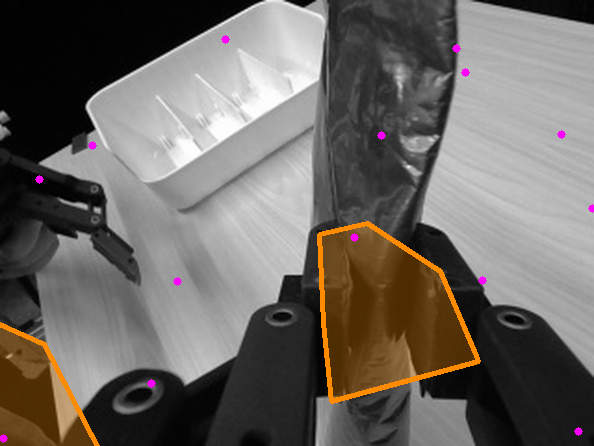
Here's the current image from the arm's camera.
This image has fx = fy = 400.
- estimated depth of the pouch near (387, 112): 0.07 m
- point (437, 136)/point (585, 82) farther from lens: point (585, 82)
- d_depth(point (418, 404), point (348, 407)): 0.13 m
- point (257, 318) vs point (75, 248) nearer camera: point (257, 318)
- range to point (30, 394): 0.44 m
